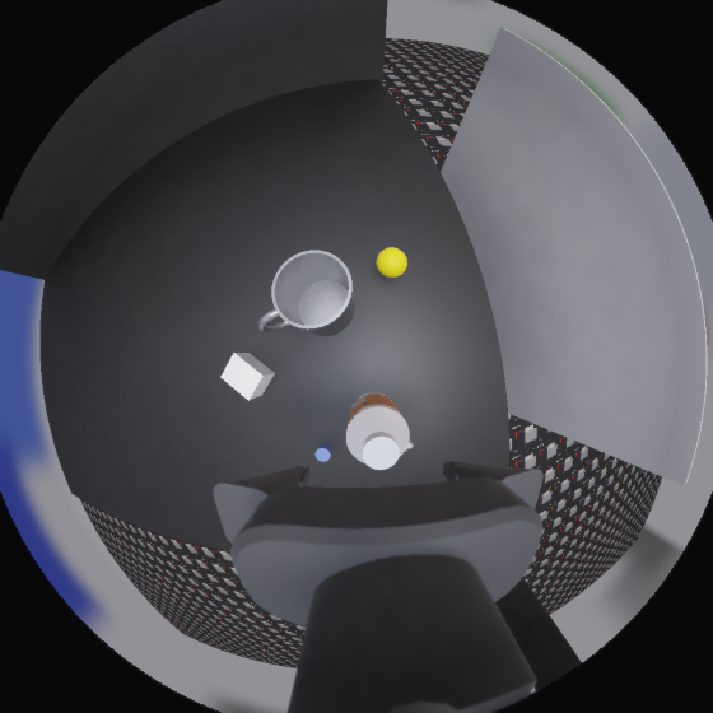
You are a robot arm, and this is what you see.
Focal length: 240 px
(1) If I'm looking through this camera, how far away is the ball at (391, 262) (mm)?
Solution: Approximately 268 mm.
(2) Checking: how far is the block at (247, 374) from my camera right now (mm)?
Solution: Approximately 269 mm.
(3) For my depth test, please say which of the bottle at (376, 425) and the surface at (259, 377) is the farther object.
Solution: The surface at (259, 377).
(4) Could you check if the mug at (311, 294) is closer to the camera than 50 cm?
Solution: Yep.
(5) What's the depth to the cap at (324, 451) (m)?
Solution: Approximately 0.285 m.
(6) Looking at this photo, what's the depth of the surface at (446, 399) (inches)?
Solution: Approximately 12.0 in.
